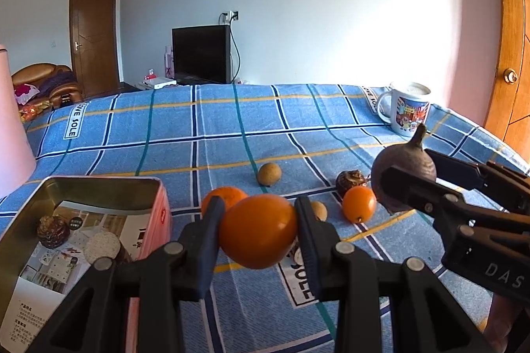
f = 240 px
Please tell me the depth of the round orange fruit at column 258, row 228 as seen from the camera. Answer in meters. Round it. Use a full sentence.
From the lens, the round orange fruit at column 258, row 228 is about 0.09 meters away.
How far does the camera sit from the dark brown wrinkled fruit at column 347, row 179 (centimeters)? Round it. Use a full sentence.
The distance from the camera to the dark brown wrinkled fruit at column 347, row 179 is 26 centimeters.
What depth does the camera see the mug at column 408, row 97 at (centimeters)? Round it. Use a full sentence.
In camera coordinates, the mug at column 408, row 97 has a depth of 38 centimeters.
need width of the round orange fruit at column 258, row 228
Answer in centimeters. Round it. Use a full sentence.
Edge to edge, the round orange fruit at column 258, row 228 spans 3 centimeters.
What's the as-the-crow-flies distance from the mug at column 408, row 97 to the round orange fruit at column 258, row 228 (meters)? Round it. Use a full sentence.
distance from the mug at column 408, row 97 to the round orange fruit at column 258, row 228 is roughly 0.42 meters
